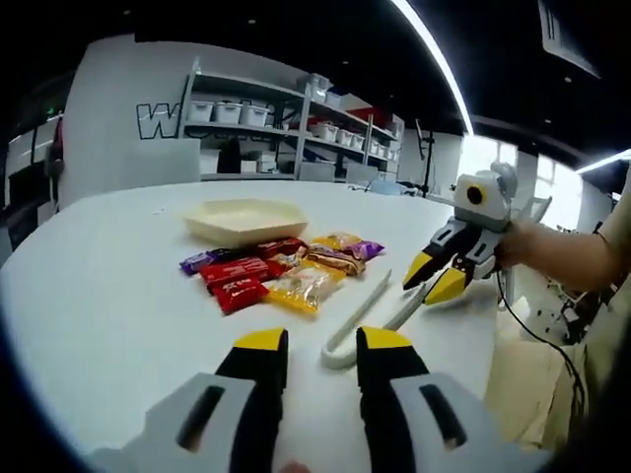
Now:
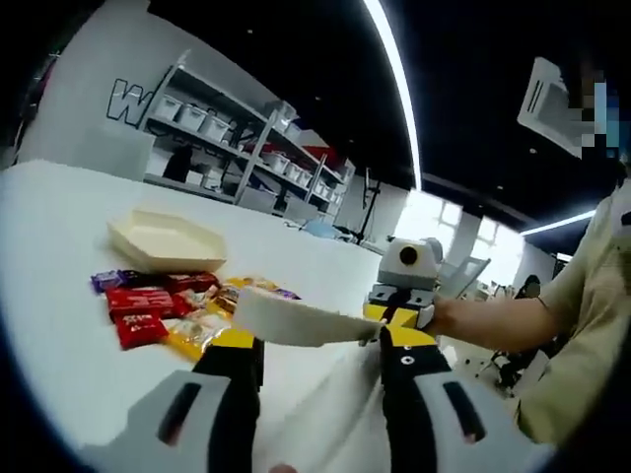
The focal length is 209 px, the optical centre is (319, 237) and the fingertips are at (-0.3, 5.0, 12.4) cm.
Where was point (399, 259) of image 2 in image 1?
[467, 198]
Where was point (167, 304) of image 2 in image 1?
[263, 268]
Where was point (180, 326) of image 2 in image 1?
[279, 284]
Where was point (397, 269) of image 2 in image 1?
[467, 206]
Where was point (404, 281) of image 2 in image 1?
[475, 217]
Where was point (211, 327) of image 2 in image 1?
[309, 278]
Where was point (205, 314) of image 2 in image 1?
[300, 270]
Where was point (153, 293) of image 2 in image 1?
[246, 261]
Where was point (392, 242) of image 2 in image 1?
[457, 187]
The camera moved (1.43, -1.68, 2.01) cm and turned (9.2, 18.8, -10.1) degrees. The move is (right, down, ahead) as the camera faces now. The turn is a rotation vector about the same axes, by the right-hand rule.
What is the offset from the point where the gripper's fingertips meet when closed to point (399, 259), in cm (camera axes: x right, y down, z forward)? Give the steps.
Same point in image 1: (467, 198)
Lens distortion: too large to triangulate
Depth by eye ≈ 24.7 cm
Right of the camera ≈ 10.1 cm
Down from the camera ≈ 2.8 cm
From the fingertips = (right, down, depth) - fingertips = (10.1, 2.8, 24.7) - (-0.3, 5.0, 12.4) = (10.4, -2.2, 12.3) cm
Between the fingers? no
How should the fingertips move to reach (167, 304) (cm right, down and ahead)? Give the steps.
Same point in image 1: (263, 268)
Lens distortion: too large to triangulate
Depth by eye ≈ 14.5 cm
Right of the camera ≈ -13.8 cm
Down from the camera ≈ 6.2 cm
From the fingertips = (right, down, depth) - fingertips = (-13.8, 6.2, 14.5) - (-0.3, 5.0, 12.4) = (-13.5, 1.2, 2.1) cm
Between the fingers? no
